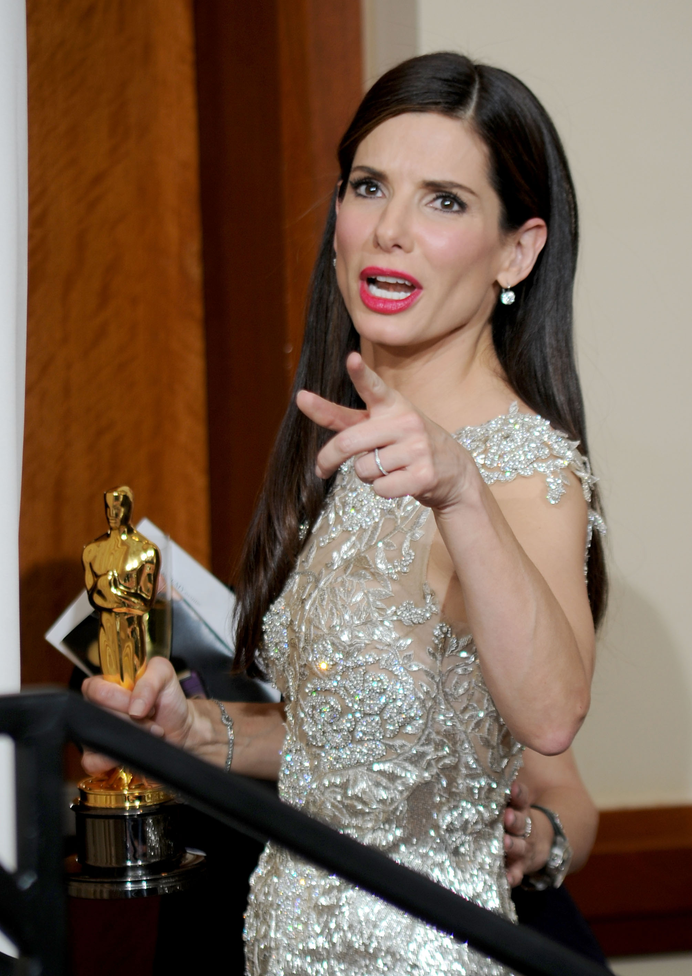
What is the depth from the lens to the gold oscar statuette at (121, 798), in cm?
460.3
